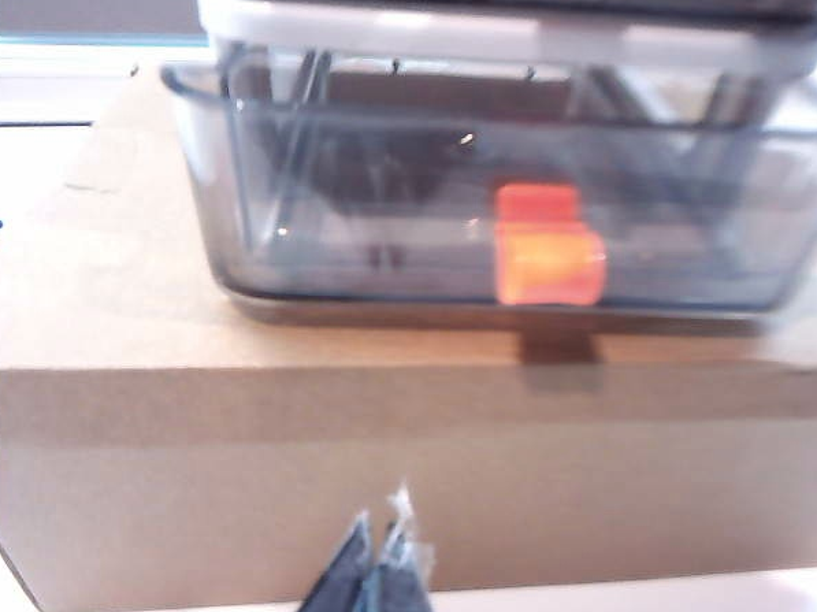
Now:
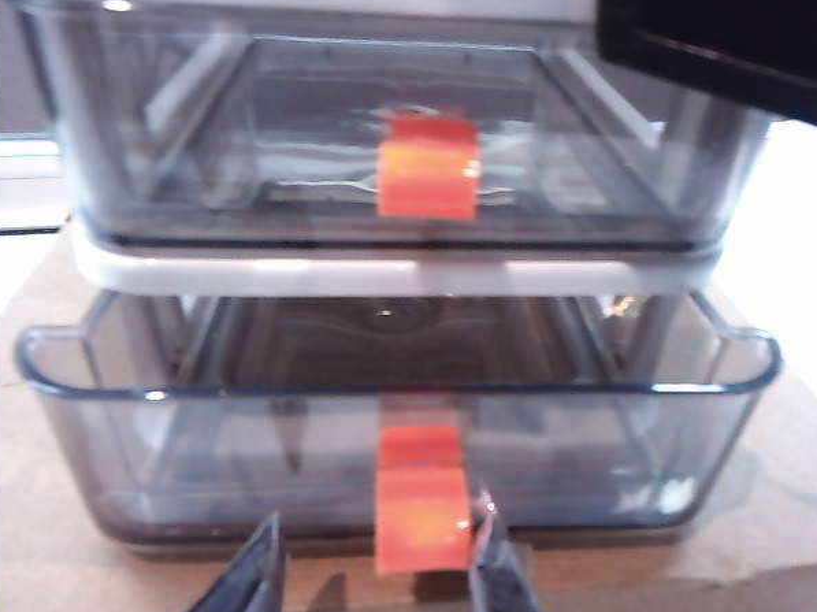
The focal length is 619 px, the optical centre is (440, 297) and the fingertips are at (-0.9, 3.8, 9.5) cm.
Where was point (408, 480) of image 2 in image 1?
[532, 228]
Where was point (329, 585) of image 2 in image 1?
[439, 349]
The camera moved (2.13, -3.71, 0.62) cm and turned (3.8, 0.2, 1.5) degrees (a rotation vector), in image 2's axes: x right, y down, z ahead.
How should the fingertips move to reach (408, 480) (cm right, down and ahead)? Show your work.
Match in image 1: (532, 228)
Lens distortion: small
With the camera's turn undone = (532, 228) rotated by (-3.8, -0.2, -1.5) degrees = (528, 267)
Shift in y = 267 - 480 = -213 px
Pixels from centre = 267 - 297 = -30 px
Depth = (focal length × move down - pixels from centre × move ahead) / shift = (619 × (-3.71) - (-30) × 0.62) / (-213) = (-2296.49 - (-18.6)) / (-213) = -2277.89 / (-213) = 10.7 cm
Right of the camera = (x - centre x) × depth / focal length = (408 - 440) × 10.7 / 619 = -0.6 cm
Down from the camera = (y - centre y) × depth / focal length = (480 - 297) × 10.7 / 619 = 3.2 cm
Offset = (right, down, depth) - fingertips = (-0.6, 3.2, 10.7) - (-0.9, 3.8, 9.5) = (0.3, -0.6, 1.2) cm
Would closing now pinch that exact spot? maybe
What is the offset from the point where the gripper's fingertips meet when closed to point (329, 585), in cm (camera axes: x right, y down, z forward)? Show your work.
Match in image 1: (439, 349)
Lens distortion: small
With the camera's turn undone = (439, 349) rotated by (-3.8, -0.2, -1.5) degrees = (439, 391)
Shift in y = 391 - 585 = -194 px
Pixels from centre = 391 - 297 = 94 px
Depth = (focal length × move down - pixels from centre × move ahead) / shift = (619 × (-3.71) - 94 × 0.62) / (-194) = (-2296.49 - 58.28) / (-194) = -2354.77 / (-194) = 12.1 cm
Right of the camera = (x - centre x) × depth / focal length = (329 - 440) × 12.1 / 619 = -2.2 cm
Down from the camera = (y - centre y) × depth / focal length = (585 - 297) × 12.1 / 619 = 5.6 cm
Offset = (right, down, depth) - fingertips = (-2.2, 5.6, 12.1) - (-0.9, 3.8, 9.5) = (-1.3, 1.8, 2.6) cm
Would closing now pinch that exact spot? no
